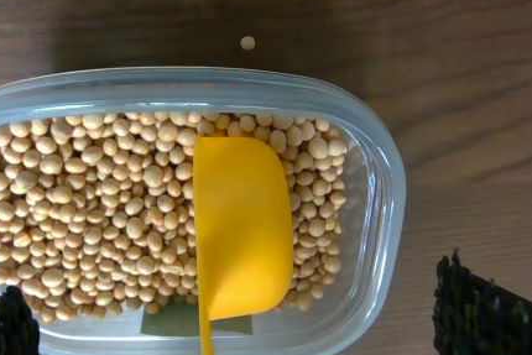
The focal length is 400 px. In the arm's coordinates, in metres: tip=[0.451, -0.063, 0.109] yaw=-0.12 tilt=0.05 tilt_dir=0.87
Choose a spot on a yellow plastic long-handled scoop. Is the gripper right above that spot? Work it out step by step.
Yellow plastic long-handled scoop: at (241, 198)
Where the gripper would land: (217, 233)
Gap right in the picture ≈ 0.009 m
Gap up in the picture ≈ 0.009 m
Picture right, in the arm's axes = (cos(yaw), sin(yaw)) = (cos(-0.12), sin(-0.12)) = (0.993, -0.120)
Picture up, in the arm's axes = (-sin(yaw), cos(yaw)) = (0.120, 0.993)
Move = gap right × picture right + gap up × picture up = 0.009 × (0.993, -0.120) + 0.009 × (0.120, 0.993) = (0.010, 0.008) m
Target = tip + move = (0.451, -0.063) + (0.010, 0.008) = (0.461, -0.055) m
Distance to move = √(0.010² + 0.008²) = 0.013 m
Lined up (within 0.02 m)? 0.013 < 0.02, so yes
